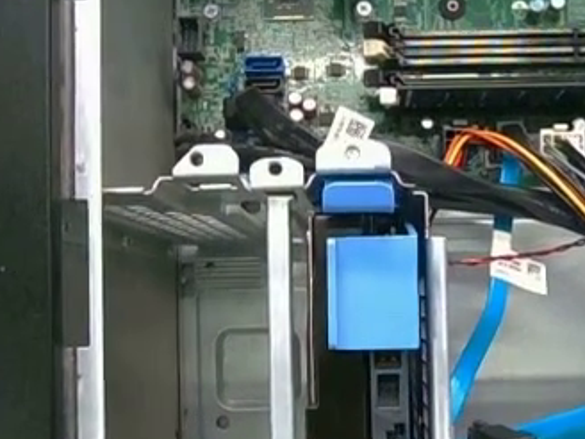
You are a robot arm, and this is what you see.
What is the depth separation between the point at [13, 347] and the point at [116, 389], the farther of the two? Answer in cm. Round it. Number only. 8
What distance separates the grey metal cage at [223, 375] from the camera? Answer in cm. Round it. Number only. 32
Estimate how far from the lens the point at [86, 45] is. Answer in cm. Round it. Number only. 16
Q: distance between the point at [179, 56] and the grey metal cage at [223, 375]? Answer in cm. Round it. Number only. 14
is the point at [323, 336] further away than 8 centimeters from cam Yes
